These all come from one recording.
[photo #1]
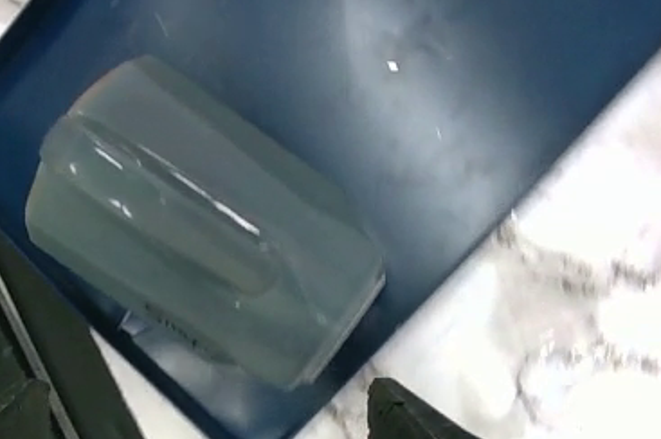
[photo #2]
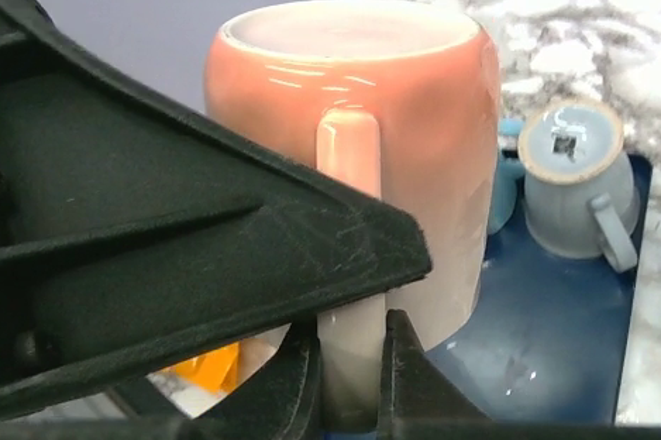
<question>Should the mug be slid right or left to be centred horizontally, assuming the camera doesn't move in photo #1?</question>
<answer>right</answer>
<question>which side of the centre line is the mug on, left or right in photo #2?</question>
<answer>right</answer>
